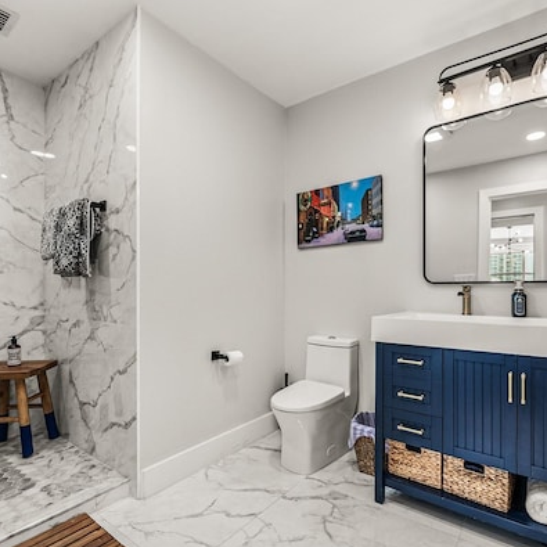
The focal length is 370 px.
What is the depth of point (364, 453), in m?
2.184
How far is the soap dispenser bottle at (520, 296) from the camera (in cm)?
193.2
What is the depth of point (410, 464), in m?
1.836
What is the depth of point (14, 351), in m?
2.309
